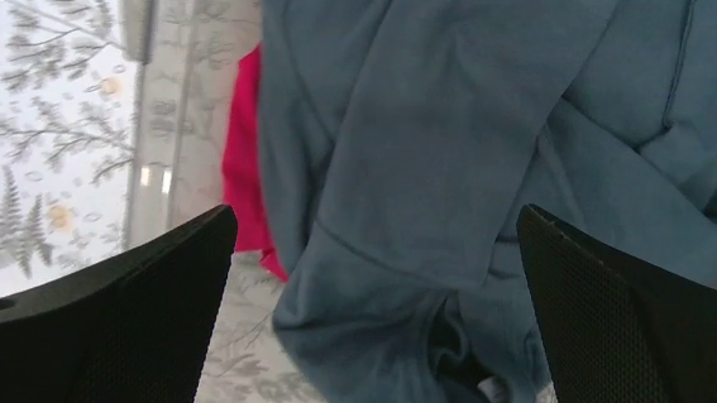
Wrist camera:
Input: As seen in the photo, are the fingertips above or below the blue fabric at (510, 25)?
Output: Below.
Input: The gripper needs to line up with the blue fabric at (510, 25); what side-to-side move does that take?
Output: 5.6 cm to the right.
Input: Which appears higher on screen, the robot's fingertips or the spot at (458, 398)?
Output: The robot's fingertips.
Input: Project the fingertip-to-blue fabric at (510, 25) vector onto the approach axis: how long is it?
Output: 9.3 cm.
